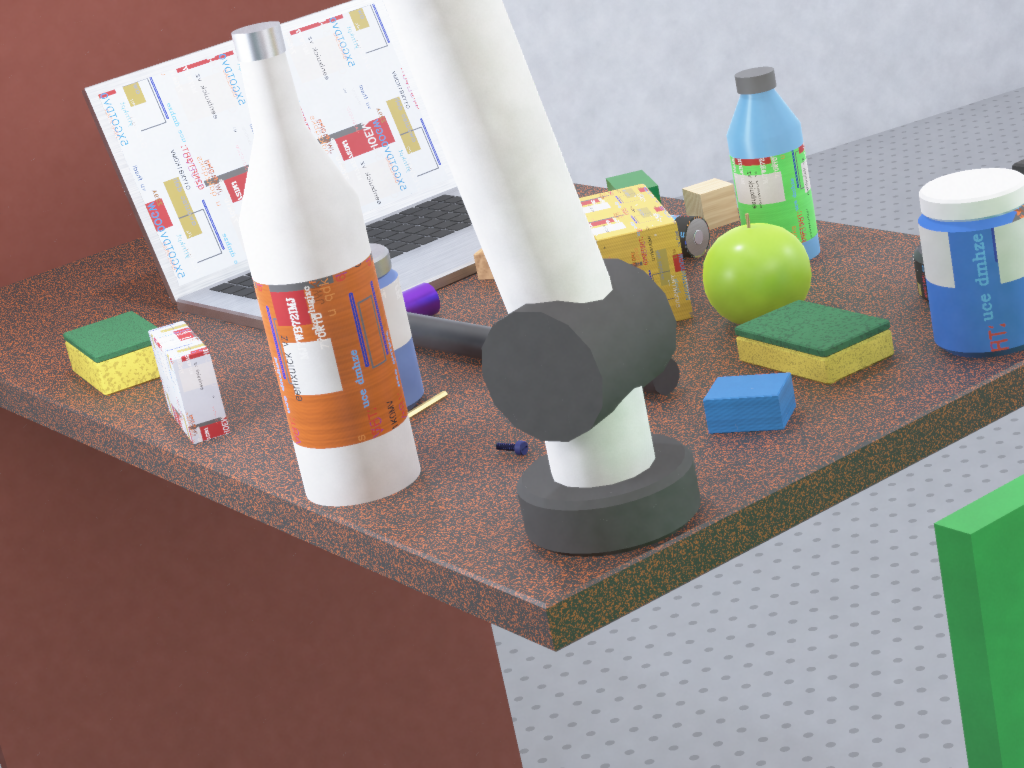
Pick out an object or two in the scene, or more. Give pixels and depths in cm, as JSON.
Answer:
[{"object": "sponge", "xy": [113, 353], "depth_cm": 167.8}, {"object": "jar", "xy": [975, 260], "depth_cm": 137.0}]

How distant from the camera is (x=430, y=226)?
75.55 inches

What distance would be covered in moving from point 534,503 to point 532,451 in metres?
0.17

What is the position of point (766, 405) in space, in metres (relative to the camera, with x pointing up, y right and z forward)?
(-0.013, 0.158, 1.348)

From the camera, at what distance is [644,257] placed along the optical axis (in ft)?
5.13

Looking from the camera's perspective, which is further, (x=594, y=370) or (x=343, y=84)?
(x=343, y=84)

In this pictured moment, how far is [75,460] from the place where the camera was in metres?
2.14

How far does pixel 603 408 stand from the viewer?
47.01 inches

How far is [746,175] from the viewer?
5.379 feet

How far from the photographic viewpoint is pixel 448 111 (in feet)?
3.88

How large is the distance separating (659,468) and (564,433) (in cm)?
6.6

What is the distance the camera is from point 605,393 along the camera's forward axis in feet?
3.90

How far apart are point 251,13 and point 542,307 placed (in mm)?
1070

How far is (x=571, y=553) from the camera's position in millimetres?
1231

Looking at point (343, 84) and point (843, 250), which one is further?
point (343, 84)

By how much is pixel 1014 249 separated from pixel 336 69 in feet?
2.64

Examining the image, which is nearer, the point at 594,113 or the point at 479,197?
the point at 479,197

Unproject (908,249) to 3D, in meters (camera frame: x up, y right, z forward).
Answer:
(0.101, 0.299, 1.637)
